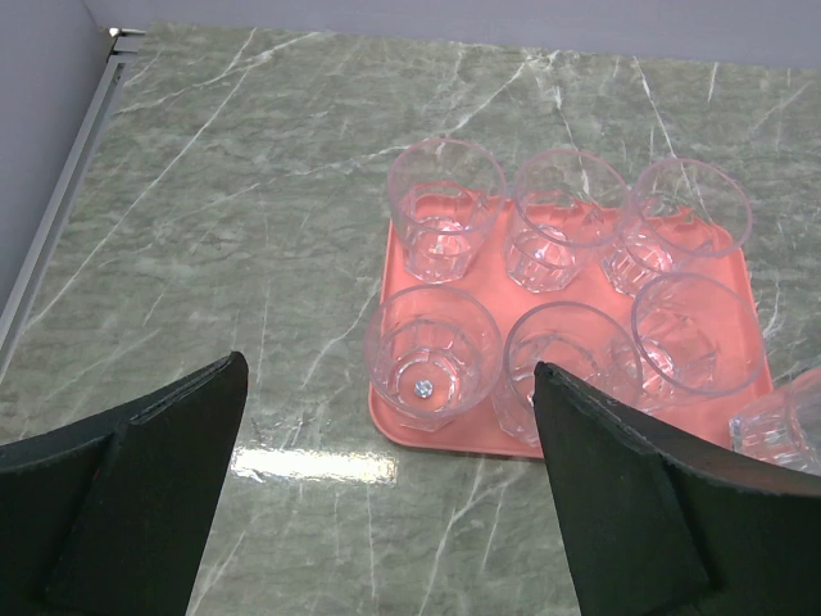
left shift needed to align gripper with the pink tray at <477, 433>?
no
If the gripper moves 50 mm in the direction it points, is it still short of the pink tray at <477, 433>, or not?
yes
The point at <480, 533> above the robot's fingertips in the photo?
no
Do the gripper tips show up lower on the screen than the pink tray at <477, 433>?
no
